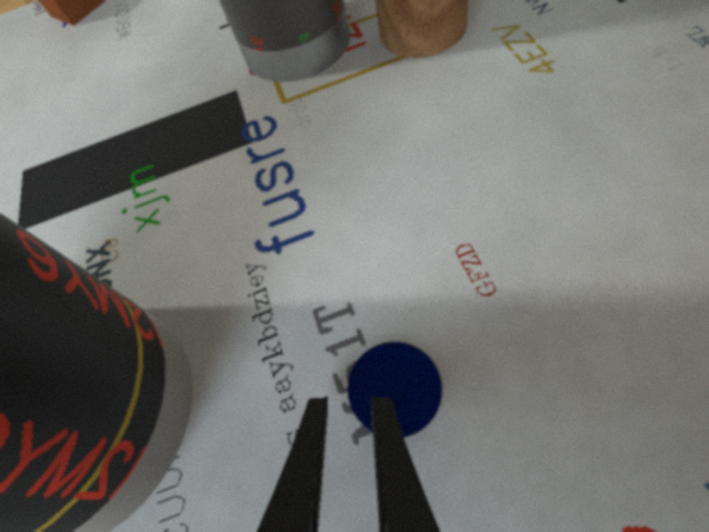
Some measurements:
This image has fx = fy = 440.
I want to know how far the coin at (396,381) is from the camera. I need it in millimetres. Answer in a sentence.

The z-distance from the camera to the coin at (396,381) is 120 mm.

Need depth of the spot at (238,31) from the camera. I need it in millimetres. Answer in a sentence.

The distance from the camera to the spot at (238,31) is 178 mm.

depth from camera for the spot at (211,259)
I need it in millimetres. Answer in a sentence.

The camera sees the spot at (211,259) at a depth of 153 mm.

Can you estimate how far the spot at (54,205) is from the coin at (396,381), in millimetres? Answer in a sentence.

Taking depth into account, the coin at (396,381) and the spot at (54,205) are 157 mm apart.

